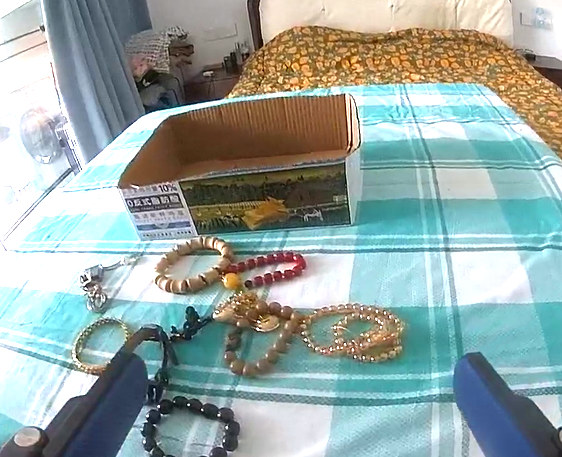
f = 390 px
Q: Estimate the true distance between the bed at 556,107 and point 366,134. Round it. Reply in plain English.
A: Estimated: 133 centimetres.
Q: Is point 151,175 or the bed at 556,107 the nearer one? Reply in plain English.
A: The closer one is point 151,175.
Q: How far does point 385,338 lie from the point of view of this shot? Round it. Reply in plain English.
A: About 29 centimetres from the camera.
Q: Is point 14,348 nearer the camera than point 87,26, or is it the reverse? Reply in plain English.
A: Point 14,348, by the look of it.
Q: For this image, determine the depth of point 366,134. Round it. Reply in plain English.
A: Close to 63 centimetres.
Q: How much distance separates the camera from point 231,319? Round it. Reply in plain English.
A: Approximately 34 centimetres.
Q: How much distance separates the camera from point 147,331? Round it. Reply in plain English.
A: Maybe 33 centimetres.
